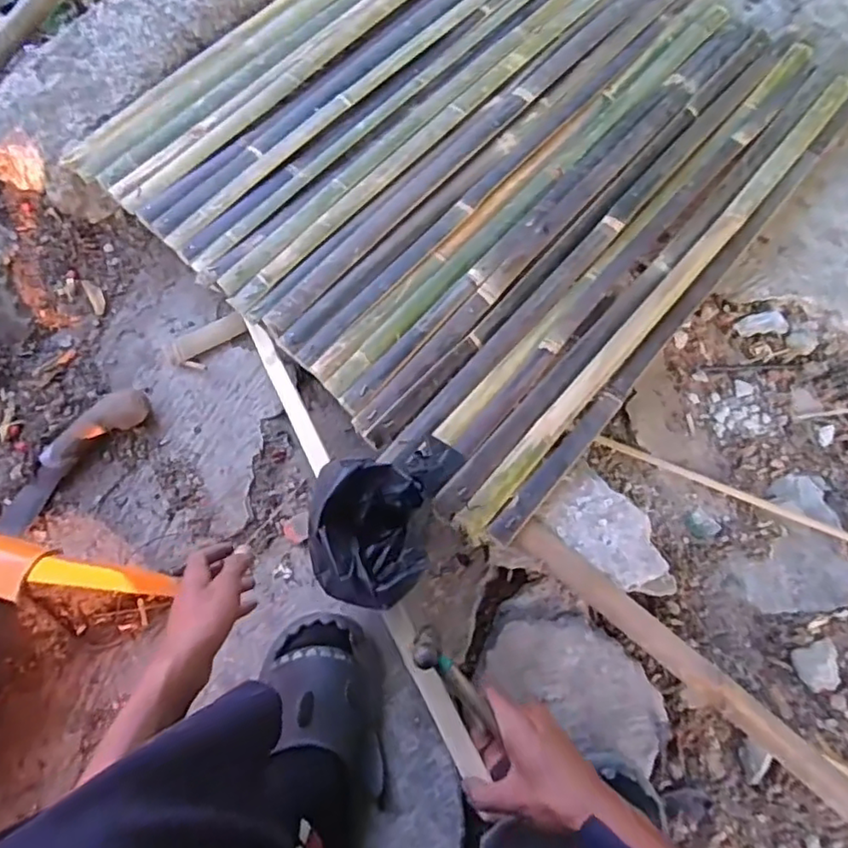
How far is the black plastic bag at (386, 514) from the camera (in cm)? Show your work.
Opposite edges: (380, 460), (380, 611)
Real size ~ 15.6 cm
Size in pixels = 611 - 460 = 151 px
Focal length ~ 600 px
Distance = focal length * real size / size in pixels = 600 * 15.6 / 151 = 62.0 cm
